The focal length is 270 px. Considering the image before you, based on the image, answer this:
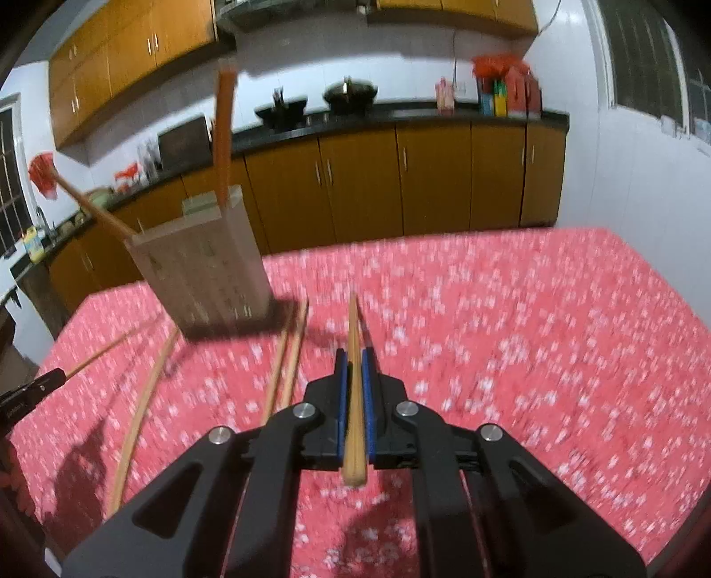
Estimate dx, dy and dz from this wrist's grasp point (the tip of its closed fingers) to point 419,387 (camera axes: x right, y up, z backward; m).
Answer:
(0.053, -0.044, -0.082)

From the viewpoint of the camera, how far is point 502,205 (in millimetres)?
1435

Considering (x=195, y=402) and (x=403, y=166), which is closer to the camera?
(x=195, y=402)

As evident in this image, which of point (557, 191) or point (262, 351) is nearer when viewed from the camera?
point (262, 351)

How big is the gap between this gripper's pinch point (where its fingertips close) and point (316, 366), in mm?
124

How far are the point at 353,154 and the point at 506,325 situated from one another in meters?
1.210

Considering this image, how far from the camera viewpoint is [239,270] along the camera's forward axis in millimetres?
239

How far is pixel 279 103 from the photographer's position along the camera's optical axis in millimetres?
1153

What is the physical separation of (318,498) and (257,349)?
16.6 cm

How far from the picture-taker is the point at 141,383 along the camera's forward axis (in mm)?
237

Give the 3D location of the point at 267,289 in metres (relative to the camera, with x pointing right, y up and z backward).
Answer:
(-0.096, 0.001, -0.291)

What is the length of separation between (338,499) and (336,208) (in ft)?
4.491

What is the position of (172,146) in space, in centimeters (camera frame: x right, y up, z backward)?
(-130.3, 103.3, -143.4)

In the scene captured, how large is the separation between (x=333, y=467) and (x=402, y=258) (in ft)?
1.078

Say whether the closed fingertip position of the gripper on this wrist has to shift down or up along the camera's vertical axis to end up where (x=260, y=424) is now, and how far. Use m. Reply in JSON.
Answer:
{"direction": "down", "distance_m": 0.074}

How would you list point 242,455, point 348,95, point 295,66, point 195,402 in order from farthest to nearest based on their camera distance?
point 295,66
point 348,95
point 195,402
point 242,455

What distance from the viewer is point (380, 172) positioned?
1288mm

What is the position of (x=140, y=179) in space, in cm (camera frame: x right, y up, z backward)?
(-162.7, 84.3, -147.4)

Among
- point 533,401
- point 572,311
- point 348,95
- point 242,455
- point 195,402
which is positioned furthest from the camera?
point 348,95

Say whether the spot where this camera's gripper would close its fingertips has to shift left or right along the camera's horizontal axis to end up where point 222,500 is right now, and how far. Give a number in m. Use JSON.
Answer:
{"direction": "left", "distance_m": 0.032}

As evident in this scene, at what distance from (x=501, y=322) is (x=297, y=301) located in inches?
9.16

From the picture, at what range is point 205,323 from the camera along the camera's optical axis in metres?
0.277

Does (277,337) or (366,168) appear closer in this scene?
(277,337)

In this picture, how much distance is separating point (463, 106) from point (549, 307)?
1.912 metres

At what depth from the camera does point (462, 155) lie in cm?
125.1

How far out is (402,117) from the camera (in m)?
1.128

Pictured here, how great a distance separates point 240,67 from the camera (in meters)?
1.248
